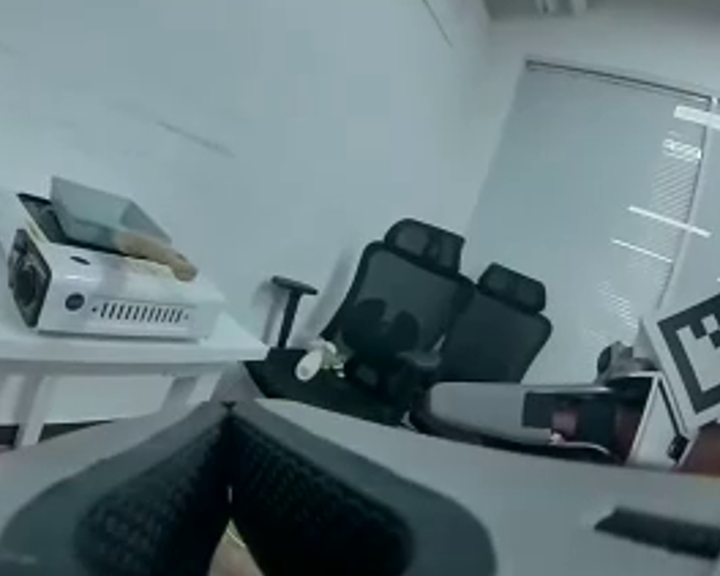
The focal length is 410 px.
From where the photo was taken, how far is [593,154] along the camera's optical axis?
2186 millimetres

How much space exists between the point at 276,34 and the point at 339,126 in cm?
49.5

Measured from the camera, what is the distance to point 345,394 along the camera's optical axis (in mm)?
1650

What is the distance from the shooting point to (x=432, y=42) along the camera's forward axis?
6.277 ft

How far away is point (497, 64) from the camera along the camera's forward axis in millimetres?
2406

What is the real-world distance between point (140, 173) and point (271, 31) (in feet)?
2.063

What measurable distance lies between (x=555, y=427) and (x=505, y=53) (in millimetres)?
2757

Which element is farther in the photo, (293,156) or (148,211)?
(293,156)

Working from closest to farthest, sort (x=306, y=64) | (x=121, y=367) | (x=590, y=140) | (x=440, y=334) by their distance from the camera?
(x=121, y=367) < (x=306, y=64) < (x=440, y=334) < (x=590, y=140)

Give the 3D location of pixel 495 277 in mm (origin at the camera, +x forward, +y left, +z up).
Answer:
(2252, -706, 46)

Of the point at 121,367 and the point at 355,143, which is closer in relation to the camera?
the point at 121,367

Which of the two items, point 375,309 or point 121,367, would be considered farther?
point 375,309

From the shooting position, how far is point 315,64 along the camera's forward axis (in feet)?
4.368

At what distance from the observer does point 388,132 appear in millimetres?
1862

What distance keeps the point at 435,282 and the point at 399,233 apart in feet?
0.872

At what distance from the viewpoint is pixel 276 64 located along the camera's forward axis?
119.5 centimetres

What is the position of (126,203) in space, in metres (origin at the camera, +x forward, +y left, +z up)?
(0.647, 0.415, 0.145)

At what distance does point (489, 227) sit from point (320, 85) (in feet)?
4.601

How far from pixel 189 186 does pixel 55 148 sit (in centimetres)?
42.9

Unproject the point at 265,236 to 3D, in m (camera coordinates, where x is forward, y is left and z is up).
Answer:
(1.485, 0.339, 0.187)

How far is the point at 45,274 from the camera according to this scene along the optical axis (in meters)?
0.341

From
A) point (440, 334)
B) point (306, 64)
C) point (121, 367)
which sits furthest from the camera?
point (440, 334)

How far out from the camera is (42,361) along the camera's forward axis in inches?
14.77
